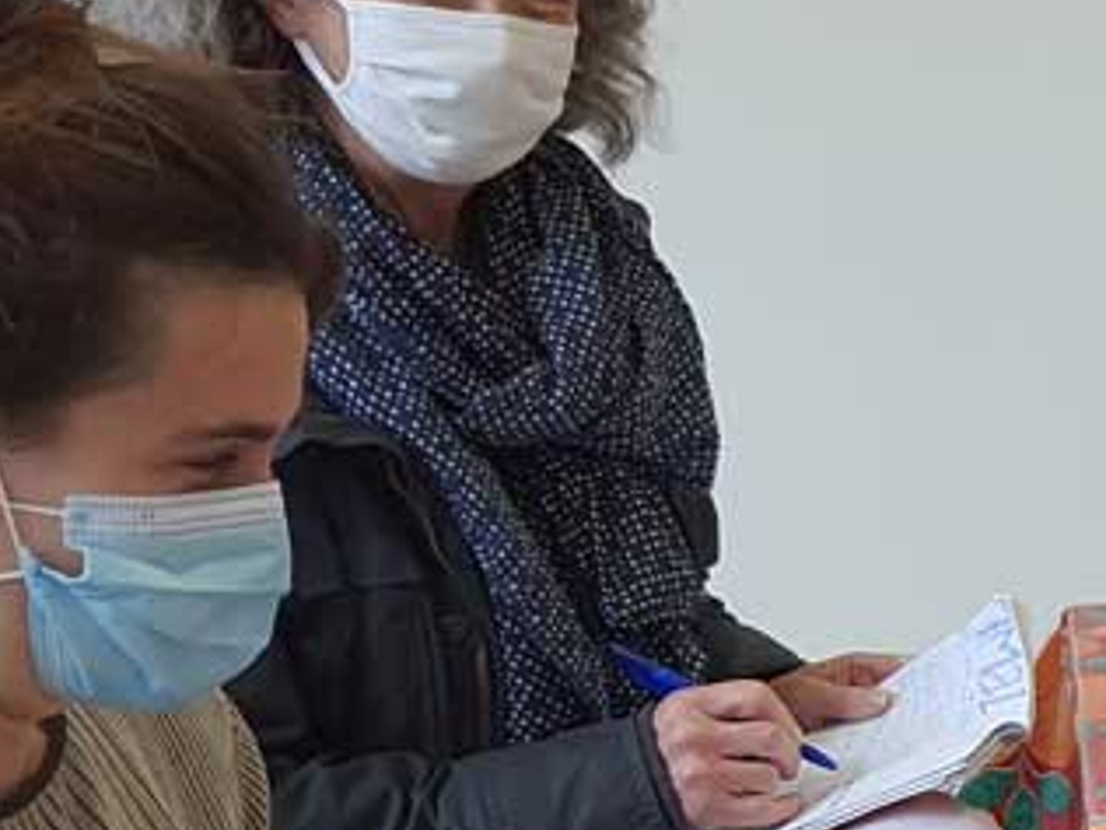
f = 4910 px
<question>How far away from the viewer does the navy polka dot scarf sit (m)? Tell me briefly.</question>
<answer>About 2.60m.</answer>
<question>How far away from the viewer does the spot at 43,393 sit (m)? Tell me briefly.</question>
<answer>About 1.74m.</answer>
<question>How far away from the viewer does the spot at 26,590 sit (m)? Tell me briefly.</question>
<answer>About 1.75m.</answer>
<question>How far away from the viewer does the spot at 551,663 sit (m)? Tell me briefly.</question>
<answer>About 2.60m.</answer>
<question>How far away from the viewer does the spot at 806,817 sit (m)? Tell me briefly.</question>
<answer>About 2.50m.</answer>
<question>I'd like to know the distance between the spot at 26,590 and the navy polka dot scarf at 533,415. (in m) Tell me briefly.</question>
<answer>About 0.88m.</answer>
